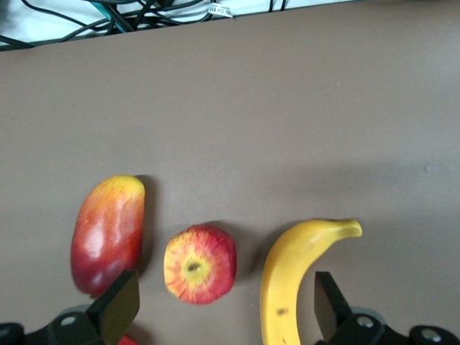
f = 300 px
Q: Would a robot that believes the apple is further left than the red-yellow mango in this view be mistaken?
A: yes
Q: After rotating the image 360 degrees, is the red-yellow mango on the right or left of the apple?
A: left
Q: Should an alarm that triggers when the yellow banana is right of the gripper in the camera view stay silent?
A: no
